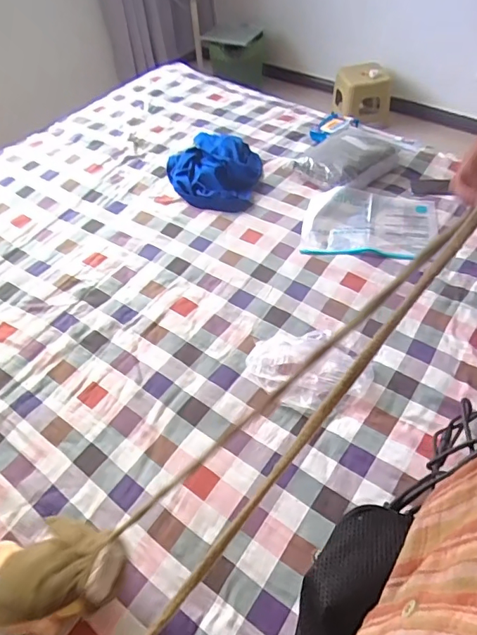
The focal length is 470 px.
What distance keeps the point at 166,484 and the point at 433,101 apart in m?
2.18

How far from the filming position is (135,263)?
1176 mm

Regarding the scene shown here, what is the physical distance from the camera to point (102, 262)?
117.2 centimetres

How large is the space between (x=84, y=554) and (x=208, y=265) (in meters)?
0.69

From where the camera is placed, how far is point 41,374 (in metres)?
0.99

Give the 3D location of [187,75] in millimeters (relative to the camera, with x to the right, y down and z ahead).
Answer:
(-175, -830, 1605)

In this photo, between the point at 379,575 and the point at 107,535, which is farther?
the point at 107,535

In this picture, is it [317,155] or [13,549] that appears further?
[317,155]

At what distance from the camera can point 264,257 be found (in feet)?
3.79

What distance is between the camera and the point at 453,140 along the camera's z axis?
2.21m

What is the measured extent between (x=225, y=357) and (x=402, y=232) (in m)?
0.57

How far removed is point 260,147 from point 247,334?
68.3 centimetres

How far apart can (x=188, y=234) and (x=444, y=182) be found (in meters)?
0.71

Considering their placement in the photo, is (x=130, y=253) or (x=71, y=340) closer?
(x=71, y=340)

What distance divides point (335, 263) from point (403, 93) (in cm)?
149.3

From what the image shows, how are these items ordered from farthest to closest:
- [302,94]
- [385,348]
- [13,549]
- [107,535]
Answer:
[302,94] → [385,348] → [13,549] → [107,535]

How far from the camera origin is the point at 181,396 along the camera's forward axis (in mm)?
939

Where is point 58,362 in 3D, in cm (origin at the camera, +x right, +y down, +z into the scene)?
(-38.6, 9.7, 100.2)

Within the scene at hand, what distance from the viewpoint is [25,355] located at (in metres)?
1.02

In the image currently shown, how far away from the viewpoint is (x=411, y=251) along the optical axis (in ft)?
3.74

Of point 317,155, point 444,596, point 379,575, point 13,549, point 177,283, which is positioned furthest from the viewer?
point 317,155

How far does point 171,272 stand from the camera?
1.14 m

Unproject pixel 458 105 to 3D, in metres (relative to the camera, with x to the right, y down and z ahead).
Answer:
(1.051, -1.014, 2.240)
